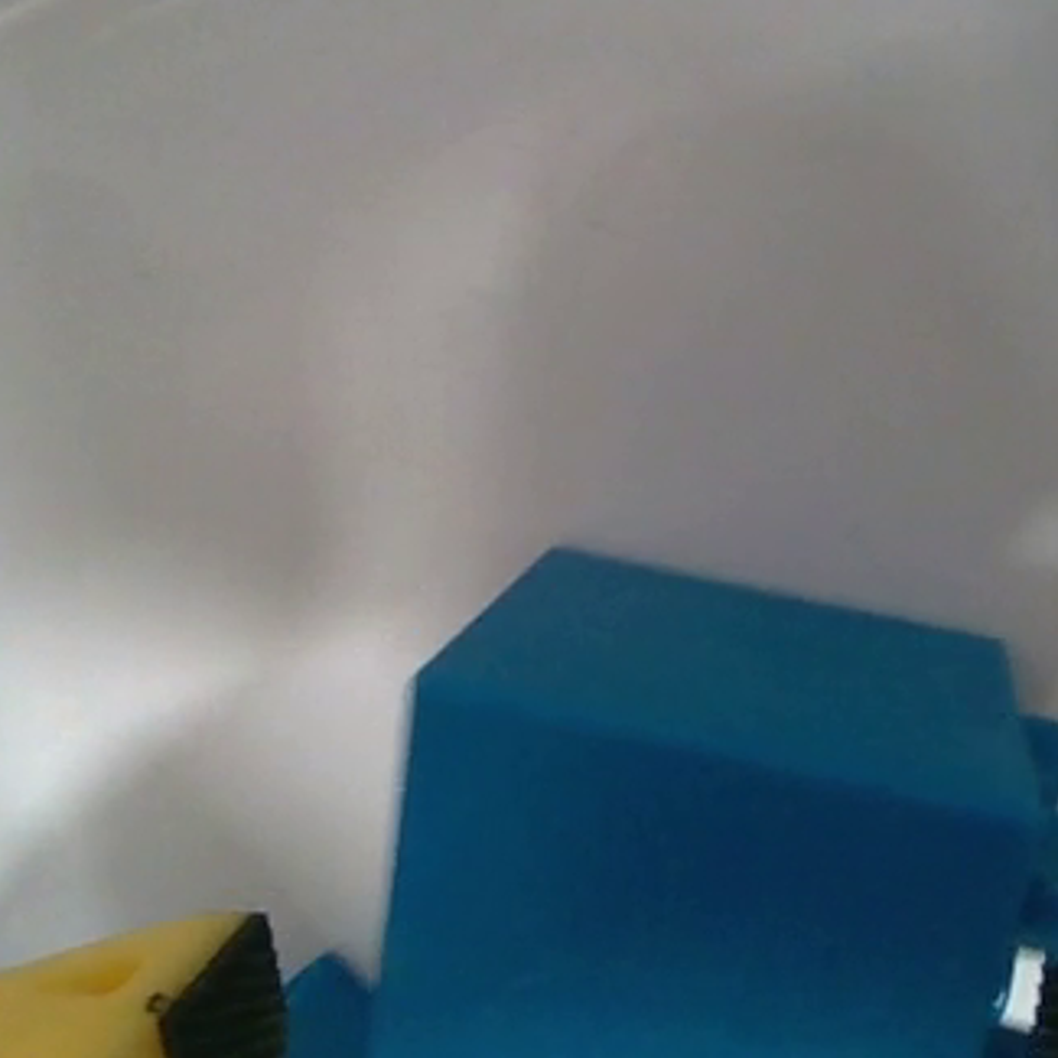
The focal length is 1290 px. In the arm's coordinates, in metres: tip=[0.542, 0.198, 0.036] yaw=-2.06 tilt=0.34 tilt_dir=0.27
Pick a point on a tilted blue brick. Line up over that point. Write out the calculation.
Tilted blue brick: pixel (708, 952)
Where the gripper would land: (663, 976)
Error right in the picture ~ 0.006 m
Error up in the picture ~ 0.011 m
Picture right, in the arm's axes = (cos(yaw), sin(yaw)) = (cos(-2.06), sin(-2.06)) = (-0.470, -0.883)
Picture up, in the arm's axes = (-sin(yaw), cos(yaw)) = (0.883, -0.470)
Move = error right * picture right + error up * picture up = 0.006 * (-0.470, -0.883) + 0.011 * (0.883, -0.470) = (0.007, -0.010) m
Goal = tip + move = (0.542, 0.198) + (0.007, -0.010) = (0.549, 0.188) m
Length of the move = sqrt(0.007**2 + (-0.010)**2) = 0.012 m
Lined up before the move (within 0.02 m)? 0.012 < 0.02, so yes
